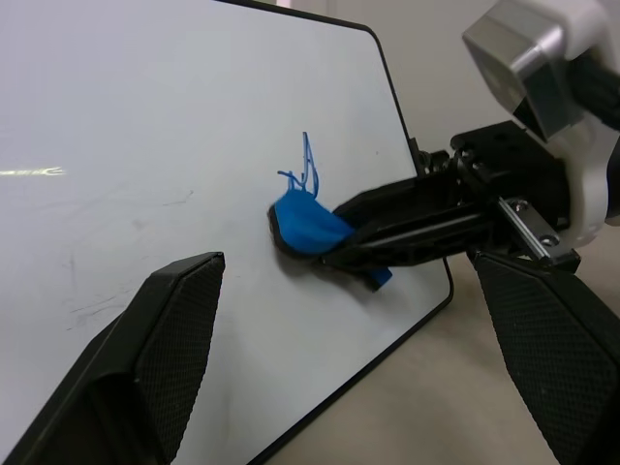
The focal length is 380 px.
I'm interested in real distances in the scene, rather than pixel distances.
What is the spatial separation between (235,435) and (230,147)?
0.401 feet

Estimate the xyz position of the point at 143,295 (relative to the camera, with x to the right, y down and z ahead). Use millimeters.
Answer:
(-32, 12, 74)

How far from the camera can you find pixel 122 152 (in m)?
0.143

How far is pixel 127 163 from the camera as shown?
143mm

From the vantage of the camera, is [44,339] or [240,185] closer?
[44,339]

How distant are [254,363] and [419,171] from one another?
186 mm

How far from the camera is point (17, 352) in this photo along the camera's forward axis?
0.367 ft

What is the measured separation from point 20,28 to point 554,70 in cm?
17.3

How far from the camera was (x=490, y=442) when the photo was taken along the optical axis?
172mm

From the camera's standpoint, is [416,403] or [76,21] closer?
[76,21]

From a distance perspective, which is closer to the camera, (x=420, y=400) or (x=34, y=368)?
(x=34, y=368)

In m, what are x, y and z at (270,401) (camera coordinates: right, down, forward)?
(-0.017, 0.072, 0.163)

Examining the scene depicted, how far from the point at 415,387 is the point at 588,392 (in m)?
0.149

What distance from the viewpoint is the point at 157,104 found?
6.13 inches

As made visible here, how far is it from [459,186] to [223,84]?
120 mm

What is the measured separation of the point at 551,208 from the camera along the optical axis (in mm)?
159

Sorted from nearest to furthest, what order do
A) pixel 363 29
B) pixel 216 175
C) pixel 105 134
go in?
pixel 105 134 < pixel 216 175 < pixel 363 29

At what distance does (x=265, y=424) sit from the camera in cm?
16.0

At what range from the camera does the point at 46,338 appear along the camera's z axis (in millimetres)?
117

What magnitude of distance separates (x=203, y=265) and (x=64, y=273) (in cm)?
6.4

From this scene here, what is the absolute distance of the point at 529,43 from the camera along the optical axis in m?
0.111

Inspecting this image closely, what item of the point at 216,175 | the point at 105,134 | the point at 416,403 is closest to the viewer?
the point at 105,134

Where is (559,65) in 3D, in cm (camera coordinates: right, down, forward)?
(7.4, -5.0, 11.2)
